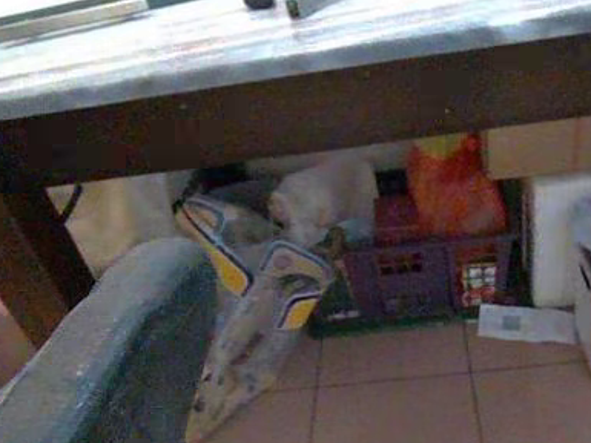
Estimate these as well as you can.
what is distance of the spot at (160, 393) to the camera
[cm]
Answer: roughly 8 cm
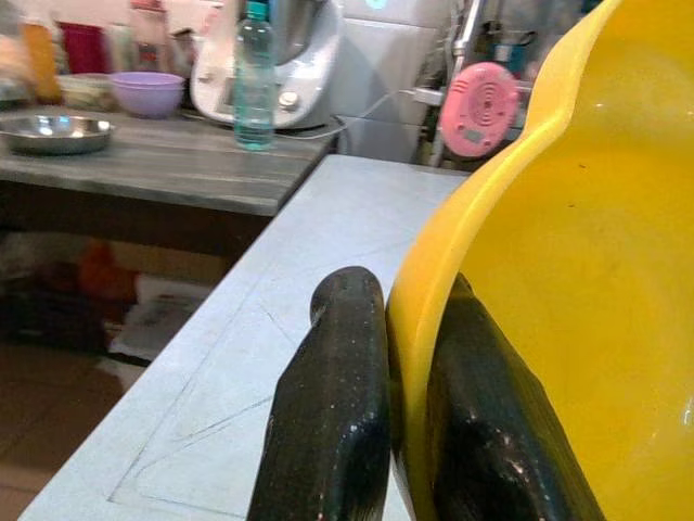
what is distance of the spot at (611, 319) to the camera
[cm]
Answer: roughly 13 cm
